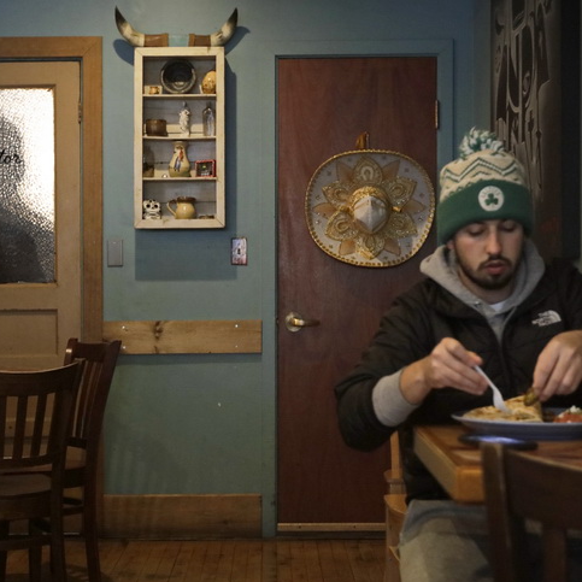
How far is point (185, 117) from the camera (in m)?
4.32
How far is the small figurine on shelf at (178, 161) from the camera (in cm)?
428.5
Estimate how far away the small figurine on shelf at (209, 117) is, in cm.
432.0
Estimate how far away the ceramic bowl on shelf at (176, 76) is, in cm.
430.1
